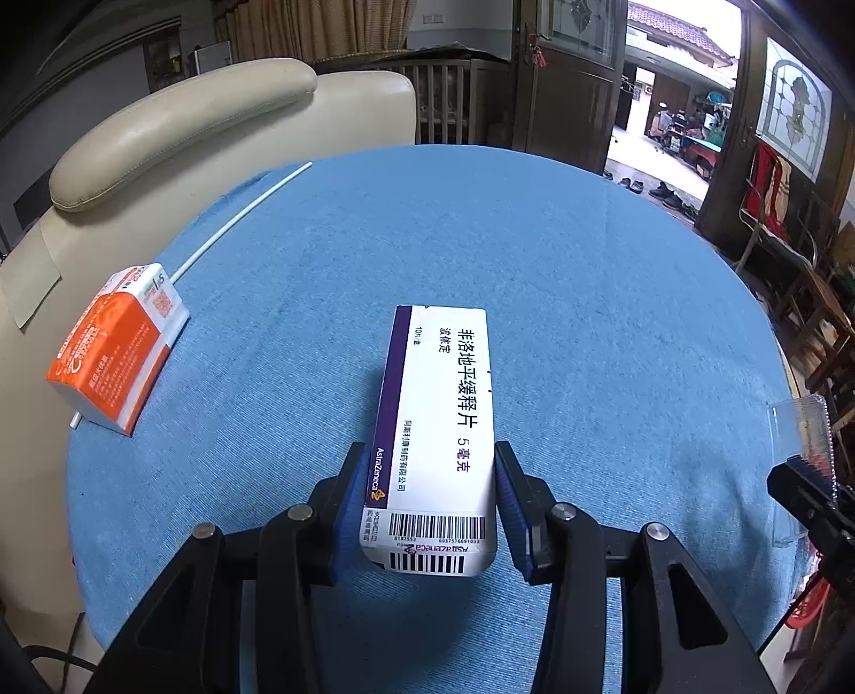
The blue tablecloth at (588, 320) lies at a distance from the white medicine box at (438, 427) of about 19 cm.
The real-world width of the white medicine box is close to 4 cm.
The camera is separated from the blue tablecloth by 24 cm.
